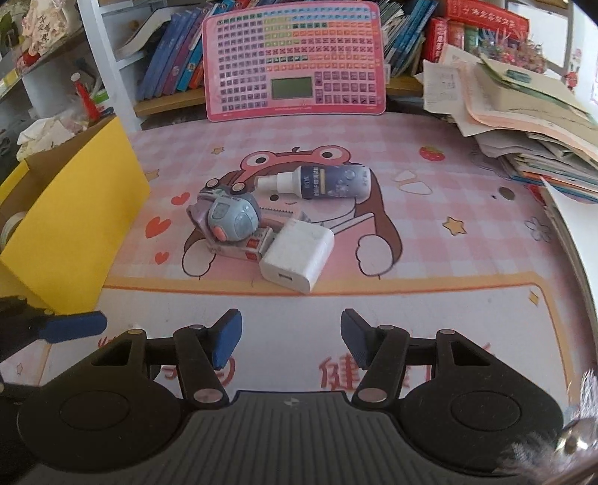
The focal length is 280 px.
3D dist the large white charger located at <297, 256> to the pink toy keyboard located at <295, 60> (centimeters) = 36
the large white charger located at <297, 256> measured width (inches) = 2
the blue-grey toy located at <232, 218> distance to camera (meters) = 0.21
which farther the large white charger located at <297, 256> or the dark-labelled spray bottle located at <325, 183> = dark-labelled spray bottle
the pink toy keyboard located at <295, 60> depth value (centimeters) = 39
